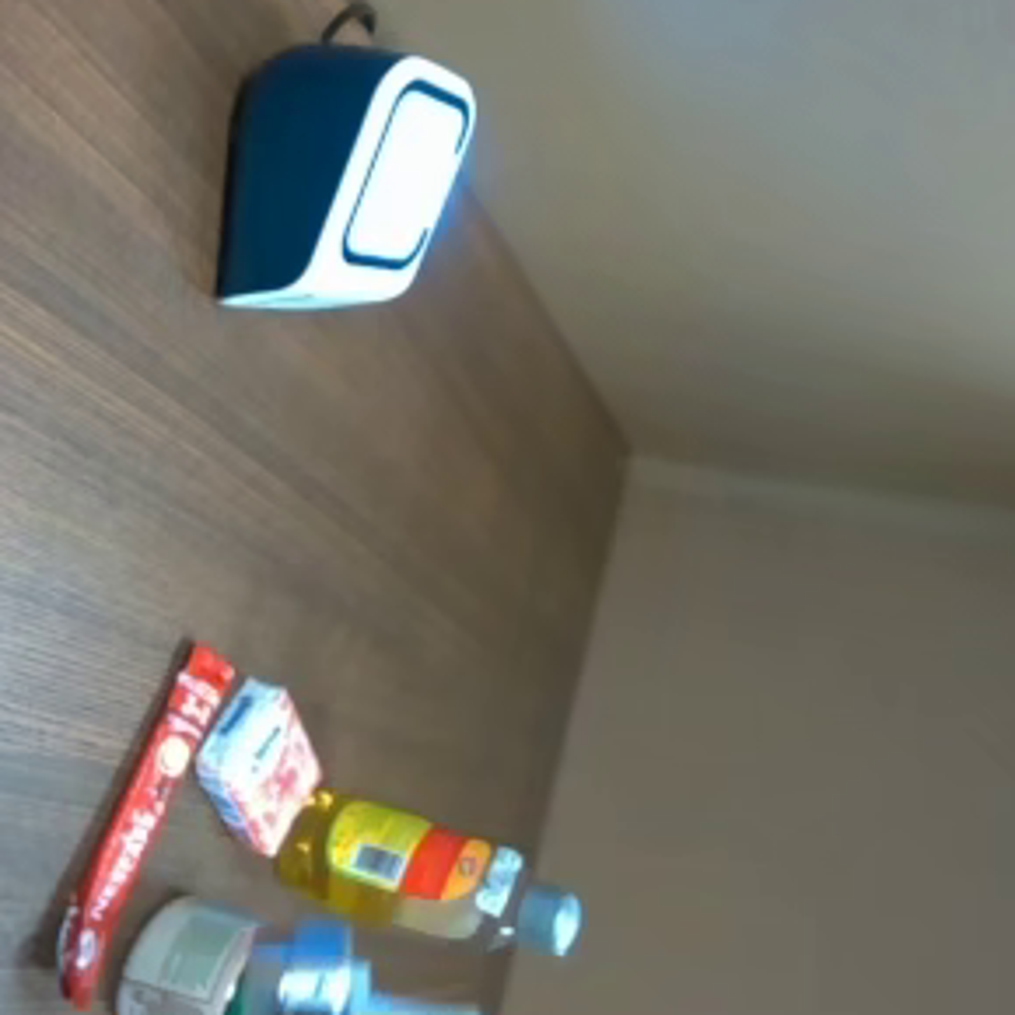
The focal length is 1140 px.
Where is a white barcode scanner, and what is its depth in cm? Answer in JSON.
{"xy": [351, 124], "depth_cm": 46.4}
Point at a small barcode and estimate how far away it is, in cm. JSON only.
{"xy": [376, 862], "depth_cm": 60.7}
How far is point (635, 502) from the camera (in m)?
1.143
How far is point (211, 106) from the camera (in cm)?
49.4
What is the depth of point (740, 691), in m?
1.044
